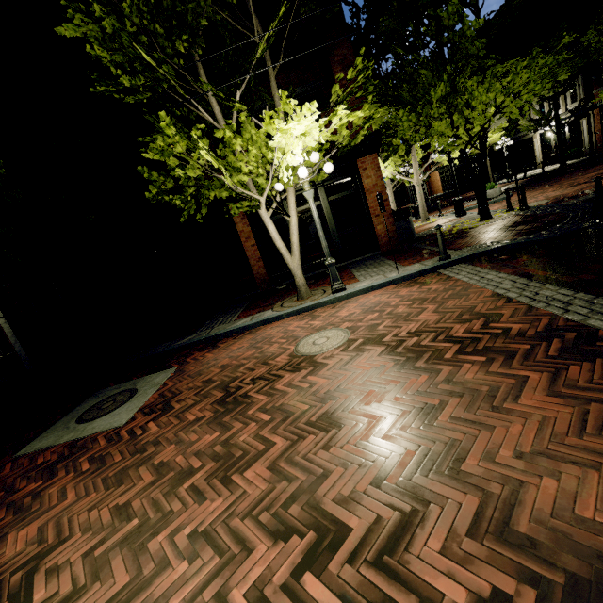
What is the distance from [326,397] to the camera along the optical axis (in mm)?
3641

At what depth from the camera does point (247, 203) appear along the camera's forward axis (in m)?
7.66

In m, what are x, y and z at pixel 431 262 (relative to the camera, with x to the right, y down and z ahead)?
(3.30, -0.99, 7.62)

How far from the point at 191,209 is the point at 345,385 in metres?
7.21

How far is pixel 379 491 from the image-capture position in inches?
87.6

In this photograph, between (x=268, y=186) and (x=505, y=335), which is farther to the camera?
(x=268, y=186)

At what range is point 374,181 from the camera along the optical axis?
11047mm

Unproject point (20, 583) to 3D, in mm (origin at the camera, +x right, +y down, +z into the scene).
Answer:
(-2325, 2333, 2492)

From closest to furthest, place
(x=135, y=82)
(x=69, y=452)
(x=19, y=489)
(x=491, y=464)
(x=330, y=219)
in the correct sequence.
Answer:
(x=491, y=464) → (x=19, y=489) → (x=69, y=452) → (x=135, y=82) → (x=330, y=219)

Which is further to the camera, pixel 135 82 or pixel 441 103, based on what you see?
pixel 441 103

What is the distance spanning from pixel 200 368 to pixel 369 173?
899 centimetres

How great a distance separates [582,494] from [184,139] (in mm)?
7497

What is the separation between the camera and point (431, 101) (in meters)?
8.78

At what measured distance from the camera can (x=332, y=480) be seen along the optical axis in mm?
2457

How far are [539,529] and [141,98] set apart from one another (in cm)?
840

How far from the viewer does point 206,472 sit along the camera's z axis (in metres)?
3.05

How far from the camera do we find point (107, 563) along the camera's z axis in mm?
2396

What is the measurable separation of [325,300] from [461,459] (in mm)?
5394

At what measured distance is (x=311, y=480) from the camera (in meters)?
2.53

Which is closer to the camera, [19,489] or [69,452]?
[19,489]

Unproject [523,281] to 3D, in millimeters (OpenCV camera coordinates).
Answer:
(3671, -335, 4988)

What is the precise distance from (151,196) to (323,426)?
650cm

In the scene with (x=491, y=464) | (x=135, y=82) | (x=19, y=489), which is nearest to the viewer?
(x=491, y=464)
